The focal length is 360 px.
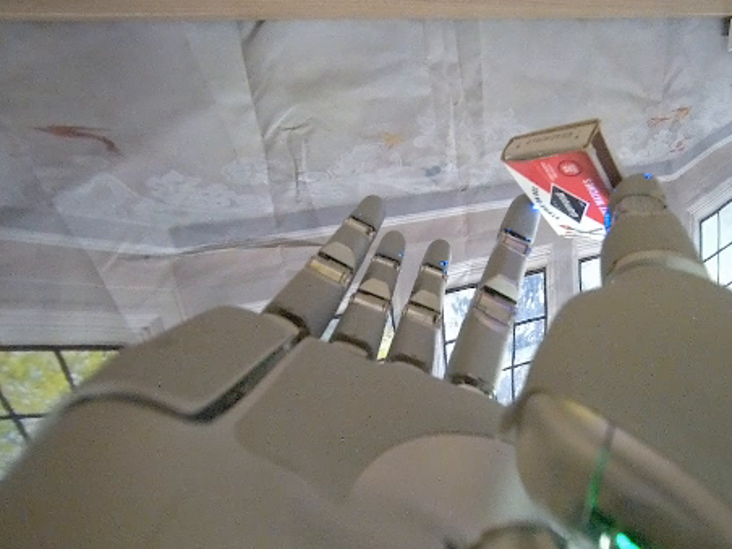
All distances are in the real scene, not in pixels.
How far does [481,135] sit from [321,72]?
19.8 cm

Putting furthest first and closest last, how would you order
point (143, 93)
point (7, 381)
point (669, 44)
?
1. point (669, 44)
2. point (7, 381)
3. point (143, 93)

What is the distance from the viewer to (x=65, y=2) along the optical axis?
33.0 centimetres

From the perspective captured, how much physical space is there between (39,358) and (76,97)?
232mm

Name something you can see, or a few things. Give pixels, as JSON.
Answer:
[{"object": "matchbox", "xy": [562, 172]}]

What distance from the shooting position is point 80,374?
1.388 ft

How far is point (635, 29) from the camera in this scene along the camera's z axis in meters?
0.467

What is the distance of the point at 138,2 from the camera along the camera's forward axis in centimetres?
33.6

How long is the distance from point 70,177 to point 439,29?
394 mm

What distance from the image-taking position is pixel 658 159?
515 millimetres

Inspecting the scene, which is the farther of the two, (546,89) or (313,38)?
(546,89)

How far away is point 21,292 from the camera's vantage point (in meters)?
0.393

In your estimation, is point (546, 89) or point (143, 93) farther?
point (546, 89)

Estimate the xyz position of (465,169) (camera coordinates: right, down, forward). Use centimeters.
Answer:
(12.9, -12.3, 44.1)

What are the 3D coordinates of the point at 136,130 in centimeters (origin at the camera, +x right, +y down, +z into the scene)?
(-20.6, -12.3, 38.3)

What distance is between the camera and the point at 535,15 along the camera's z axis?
1.352ft

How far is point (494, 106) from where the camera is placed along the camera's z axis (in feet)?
1.433

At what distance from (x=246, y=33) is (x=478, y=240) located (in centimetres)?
32.6
